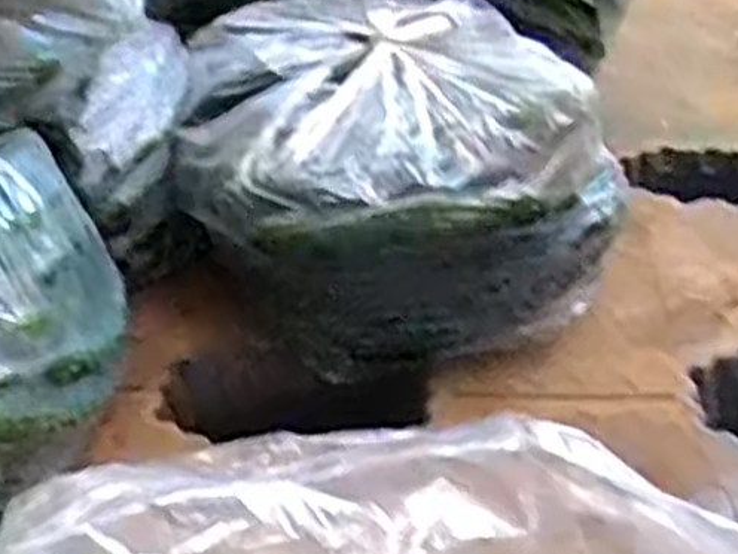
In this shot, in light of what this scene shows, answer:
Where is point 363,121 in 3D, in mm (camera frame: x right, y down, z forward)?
(-5, -138, 973)

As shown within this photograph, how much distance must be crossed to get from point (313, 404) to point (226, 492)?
36.0 cm

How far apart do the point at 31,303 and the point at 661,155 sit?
828mm

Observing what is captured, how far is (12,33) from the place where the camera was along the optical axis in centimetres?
88.3

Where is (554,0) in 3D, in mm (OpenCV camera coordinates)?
(227, -338, 1350)

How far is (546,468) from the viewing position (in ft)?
2.44

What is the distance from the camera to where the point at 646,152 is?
1.34 meters

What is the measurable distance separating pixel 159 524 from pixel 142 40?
0.66m

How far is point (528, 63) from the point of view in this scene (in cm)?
102.7

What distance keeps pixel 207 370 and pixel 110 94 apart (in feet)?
0.92

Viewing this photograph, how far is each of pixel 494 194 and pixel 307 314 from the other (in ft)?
0.65

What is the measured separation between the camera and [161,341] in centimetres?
109.7

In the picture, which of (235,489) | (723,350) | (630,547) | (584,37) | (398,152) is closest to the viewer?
(235,489)

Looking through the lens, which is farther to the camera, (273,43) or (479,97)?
(273,43)

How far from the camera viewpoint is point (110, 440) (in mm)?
929

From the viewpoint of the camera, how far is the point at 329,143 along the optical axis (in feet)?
3.14

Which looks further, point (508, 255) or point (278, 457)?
point (508, 255)

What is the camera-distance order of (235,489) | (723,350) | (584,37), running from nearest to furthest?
(235,489), (723,350), (584,37)

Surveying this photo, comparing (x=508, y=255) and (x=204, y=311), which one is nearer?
(x=508, y=255)

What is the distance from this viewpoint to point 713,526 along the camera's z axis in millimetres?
730

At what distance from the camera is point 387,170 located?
92.8cm

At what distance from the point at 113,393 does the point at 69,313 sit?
0.18 m

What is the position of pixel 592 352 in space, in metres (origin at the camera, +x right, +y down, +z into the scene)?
(0.206, 0.069, 1.012)
